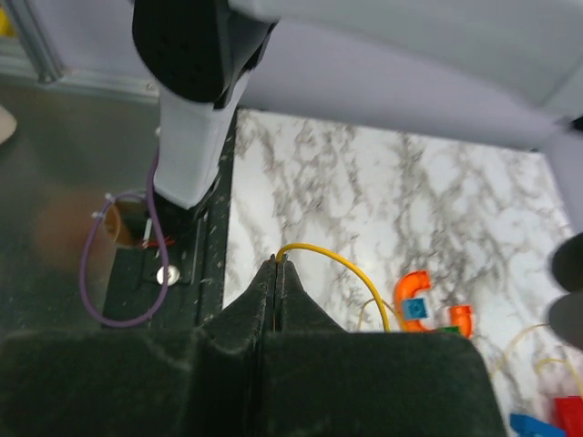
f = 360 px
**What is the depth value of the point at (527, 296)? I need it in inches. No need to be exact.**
25

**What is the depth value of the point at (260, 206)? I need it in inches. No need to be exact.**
24

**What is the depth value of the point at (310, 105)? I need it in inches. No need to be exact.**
28

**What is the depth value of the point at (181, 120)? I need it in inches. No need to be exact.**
12

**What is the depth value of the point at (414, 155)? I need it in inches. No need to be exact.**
29

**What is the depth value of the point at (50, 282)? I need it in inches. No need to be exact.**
19

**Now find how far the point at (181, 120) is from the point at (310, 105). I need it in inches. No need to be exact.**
18

